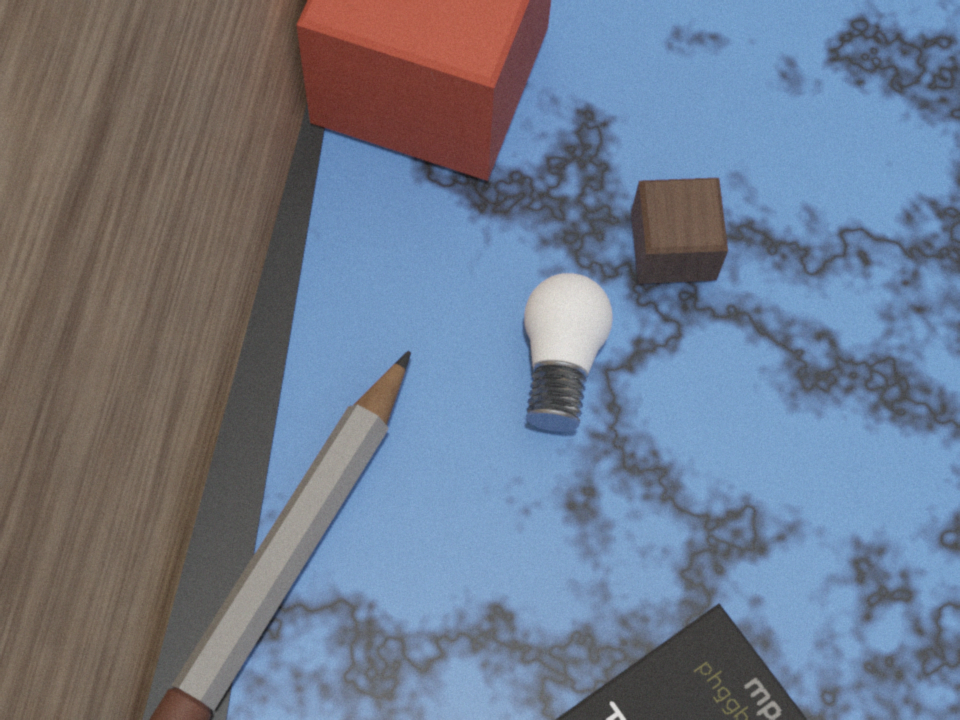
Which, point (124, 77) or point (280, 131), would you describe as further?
point (280, 131)

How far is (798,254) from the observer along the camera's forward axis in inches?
14.83

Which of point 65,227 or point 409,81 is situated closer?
point 65,227

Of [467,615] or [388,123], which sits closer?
[467,615]

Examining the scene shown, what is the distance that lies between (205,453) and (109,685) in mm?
62

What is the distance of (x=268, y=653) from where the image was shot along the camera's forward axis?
0.341 meters

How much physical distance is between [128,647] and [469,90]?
0.132 metres

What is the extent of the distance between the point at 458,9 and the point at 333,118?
46 mm

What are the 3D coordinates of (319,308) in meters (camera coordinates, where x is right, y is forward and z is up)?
(-0.036, 0.369, 0.012)

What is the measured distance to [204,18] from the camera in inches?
10.88

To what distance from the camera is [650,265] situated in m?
0.363

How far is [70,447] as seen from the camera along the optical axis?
9.67 inches

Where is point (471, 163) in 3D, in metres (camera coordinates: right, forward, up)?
(-0.002, 0.374, 0.045)

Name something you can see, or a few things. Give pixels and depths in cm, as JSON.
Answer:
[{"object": "block", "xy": [679, 230], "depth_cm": 35.8}, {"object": "pencil", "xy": [282, 553], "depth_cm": 33.7}]

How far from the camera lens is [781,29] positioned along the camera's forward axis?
398 mm

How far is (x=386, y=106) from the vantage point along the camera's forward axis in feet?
1.191

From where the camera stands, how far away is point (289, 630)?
1.123 ft

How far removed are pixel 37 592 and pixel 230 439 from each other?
0.115 meters
